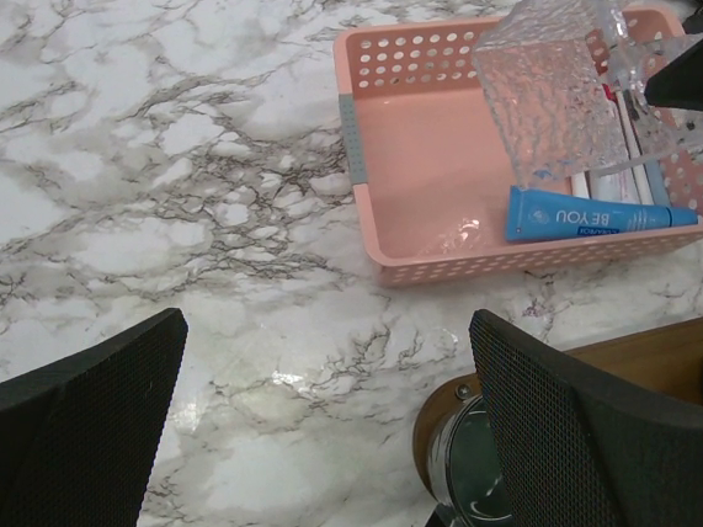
<question>How far from the camera would you say point (20, 459) is? No need to be exact.</question>
<answer>7 cm</answer>
<question>Can you tell how far point (106, 92) is from the camera? No need to be exact.</question>
<answer>47 cm</answer>
<question>Point (666, 217) further away than point (554, 409)? (Y/N)</question>
<answer>Y</answer>
<question>Does point (6, 349) sit beyond the 16 cm mark from the camera? (Y/N)</question>
<answer>Y</answer>
